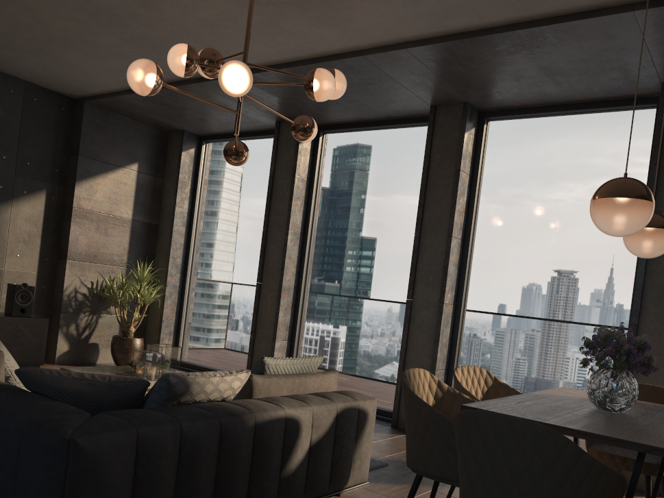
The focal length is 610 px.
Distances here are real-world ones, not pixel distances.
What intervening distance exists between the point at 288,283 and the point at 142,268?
1.80m

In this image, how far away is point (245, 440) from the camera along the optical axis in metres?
2.57

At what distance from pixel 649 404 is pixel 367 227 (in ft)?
11.8

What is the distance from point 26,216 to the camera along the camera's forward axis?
22.1ft

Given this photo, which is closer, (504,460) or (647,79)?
(504,460)

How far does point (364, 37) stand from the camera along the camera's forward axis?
4.61 meters

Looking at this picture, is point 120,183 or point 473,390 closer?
point 473,390

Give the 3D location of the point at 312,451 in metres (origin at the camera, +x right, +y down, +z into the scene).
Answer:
(-0.10, 1.02, 2.97)

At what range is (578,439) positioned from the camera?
3.18 m

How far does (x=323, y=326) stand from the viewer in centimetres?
649

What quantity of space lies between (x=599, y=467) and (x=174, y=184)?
687cm

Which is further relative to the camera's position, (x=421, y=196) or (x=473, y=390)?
(x=421, y=196)

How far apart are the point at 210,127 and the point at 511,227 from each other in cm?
390

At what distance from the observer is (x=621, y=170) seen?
4967 millimetres

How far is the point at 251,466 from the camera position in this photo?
2627 mm

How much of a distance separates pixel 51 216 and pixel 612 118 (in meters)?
5.85

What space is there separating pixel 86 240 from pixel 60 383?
504 cm

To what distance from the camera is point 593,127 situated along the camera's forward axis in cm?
515

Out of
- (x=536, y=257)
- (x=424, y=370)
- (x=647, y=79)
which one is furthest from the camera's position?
(x=536, y=257)

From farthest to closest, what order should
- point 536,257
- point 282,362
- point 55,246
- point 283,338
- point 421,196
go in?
point 55,246 → point 283,338 → point 421,196 → point 536,257 → point 282,362

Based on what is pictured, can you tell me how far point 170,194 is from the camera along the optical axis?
7859 millimetres

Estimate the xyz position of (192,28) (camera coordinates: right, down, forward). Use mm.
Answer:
(-1067, -1682, 4840)

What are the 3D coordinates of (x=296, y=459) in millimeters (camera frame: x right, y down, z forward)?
(-173, 1020, 2847)
